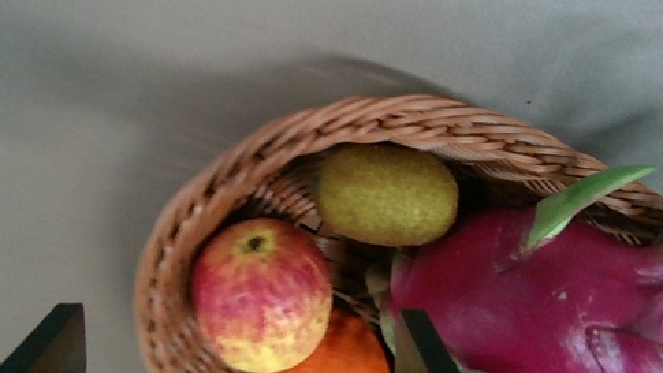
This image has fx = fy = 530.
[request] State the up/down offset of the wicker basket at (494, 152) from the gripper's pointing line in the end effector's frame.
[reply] up by 5.1 centimetres
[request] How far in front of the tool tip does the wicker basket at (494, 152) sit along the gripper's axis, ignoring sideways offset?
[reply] 6.6 centimetres
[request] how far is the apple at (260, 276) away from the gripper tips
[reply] 7.7 centimetres
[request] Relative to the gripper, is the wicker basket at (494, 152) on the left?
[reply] no
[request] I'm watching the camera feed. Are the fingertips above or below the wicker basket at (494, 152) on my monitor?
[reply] below
